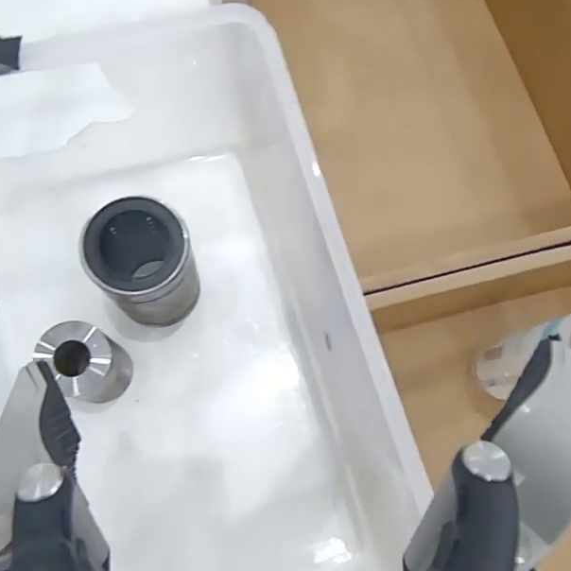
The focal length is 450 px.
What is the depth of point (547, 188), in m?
0.31
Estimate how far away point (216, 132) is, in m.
0.28
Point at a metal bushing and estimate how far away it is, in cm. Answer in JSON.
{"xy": [135, 250], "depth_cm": 23.5}
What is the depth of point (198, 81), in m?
0.24
